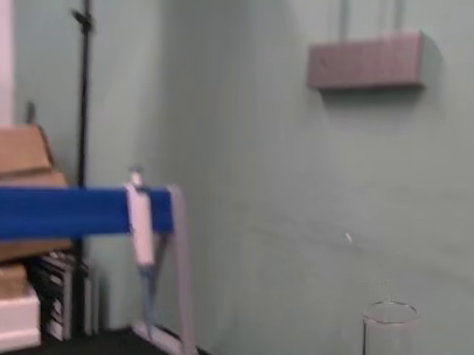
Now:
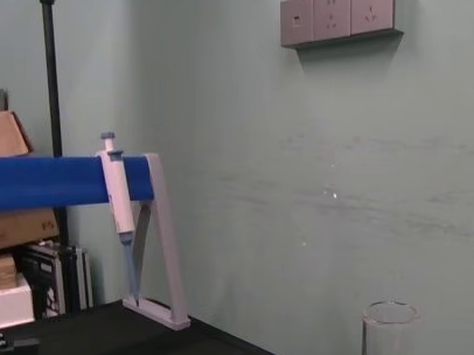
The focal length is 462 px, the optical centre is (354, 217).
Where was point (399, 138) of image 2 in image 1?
[416, 187]
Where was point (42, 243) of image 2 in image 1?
[54, 255]
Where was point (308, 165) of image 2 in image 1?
[324, 204]
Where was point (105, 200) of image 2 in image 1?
[127, 231]
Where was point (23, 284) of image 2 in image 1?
[32, 294]
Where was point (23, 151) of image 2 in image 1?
[46, 165]
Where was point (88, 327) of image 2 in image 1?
[98, 353]
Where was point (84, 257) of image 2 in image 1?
[94, 273]
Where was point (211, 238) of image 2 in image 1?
[222, 266]
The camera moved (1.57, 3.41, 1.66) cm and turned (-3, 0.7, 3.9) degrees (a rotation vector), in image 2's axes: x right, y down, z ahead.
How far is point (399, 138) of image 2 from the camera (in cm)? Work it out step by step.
In image 1: (416, 187)
Lens distortion: small
With the camera's turn undone = (416, 187) rotated by (3, -0.7, -3.9) degrees = (408, 159)
Disparity in y = 159 - 138 = 21 px
Pixels from centre = 159 - 217 = -58 px
Depth = (focal length * move down - pixels from centre * move ahead) / disparity = (462 * 3.41 - (-58) * 1.66) / 21 = (1575.42 - (-96.28)) / 21 = 1671.7 / 21 = 79.6 cm
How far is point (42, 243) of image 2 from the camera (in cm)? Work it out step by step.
In image 1: (54, 255)
Lens distortion: small
With the camera's turn undone = (54, 255) rotated by (3, -0.7, -3.9) degrees = (50, 252)
Disparity in y = 252 - 243 = 9 px, too small to triangulate
Depth: about 161.8 cm
